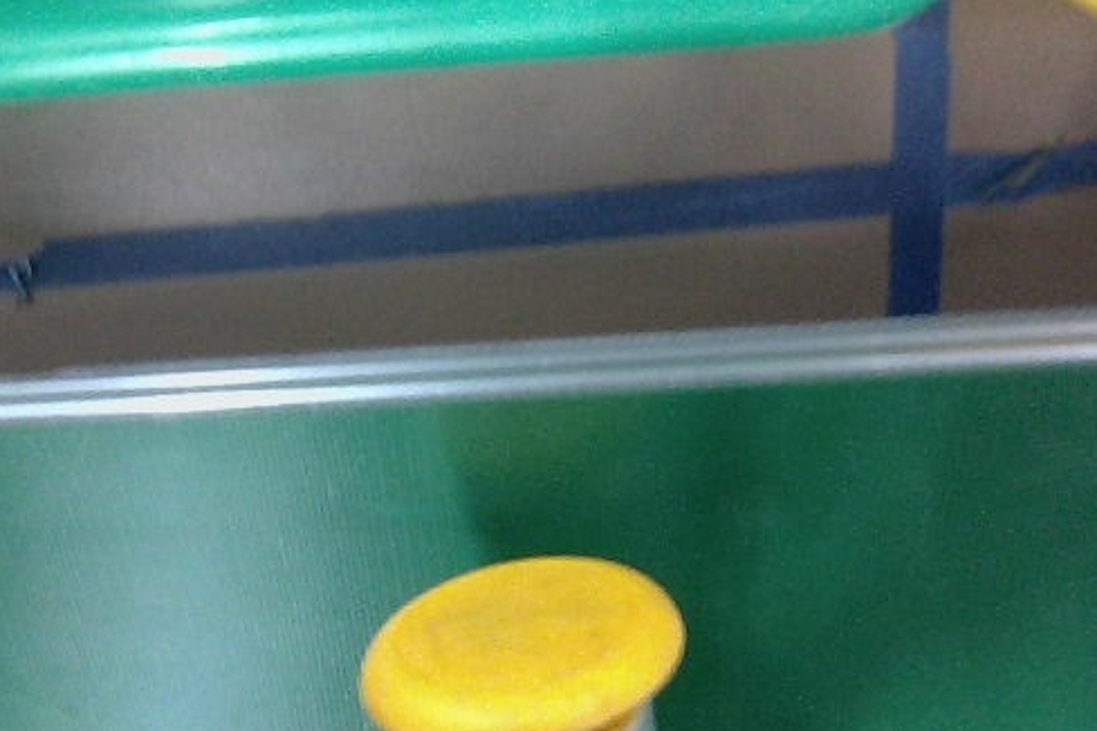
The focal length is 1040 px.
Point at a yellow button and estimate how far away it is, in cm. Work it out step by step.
Position in the image: (521, 664)
Endpoints: (364, 662), (678, 662)
Size in the image = 678 - 364 = 314 px
Actual size ≈ 3.9 cm
Depth = focal length * actual size / size in the image = 1040 * 3.9 / 314 = 12.9 cm
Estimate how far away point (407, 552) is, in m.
0.18
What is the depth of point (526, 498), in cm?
17.2
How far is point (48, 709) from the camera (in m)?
0.19
